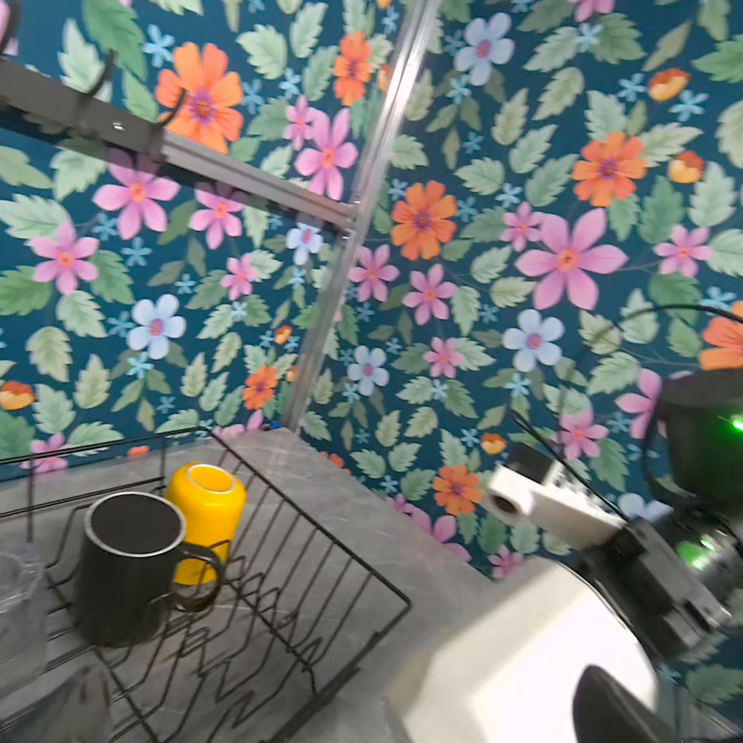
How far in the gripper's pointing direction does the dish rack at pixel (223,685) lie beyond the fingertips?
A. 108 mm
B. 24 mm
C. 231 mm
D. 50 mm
C
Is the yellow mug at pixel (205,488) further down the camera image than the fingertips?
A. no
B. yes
A
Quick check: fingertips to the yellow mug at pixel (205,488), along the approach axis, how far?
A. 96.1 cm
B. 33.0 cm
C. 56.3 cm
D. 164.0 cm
B
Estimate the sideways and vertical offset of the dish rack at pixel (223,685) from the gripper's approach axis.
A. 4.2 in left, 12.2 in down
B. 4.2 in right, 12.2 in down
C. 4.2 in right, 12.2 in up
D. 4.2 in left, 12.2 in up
A
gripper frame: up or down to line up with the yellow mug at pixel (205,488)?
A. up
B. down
B
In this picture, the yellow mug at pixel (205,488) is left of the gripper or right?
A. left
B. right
A
